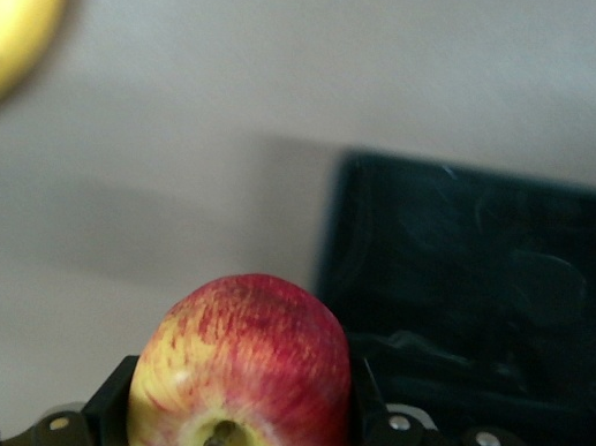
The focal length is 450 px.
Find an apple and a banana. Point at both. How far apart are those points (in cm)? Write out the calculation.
Apple: at (239, 400), depth ≈ 11.3 cm
Banana: at (0, 31), depth ≈ 27.9 cm
Gap across the image ≈ 23.1 cm
Depth gap = 27.9 − 11.3 = 16.6 cm
Total distance = √(gap across the image² + depth gap²) = √(23.1² + 16.6²) = 28.4 cm
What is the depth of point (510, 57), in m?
0.28
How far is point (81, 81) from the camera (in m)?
0.32
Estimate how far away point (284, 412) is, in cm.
11.2
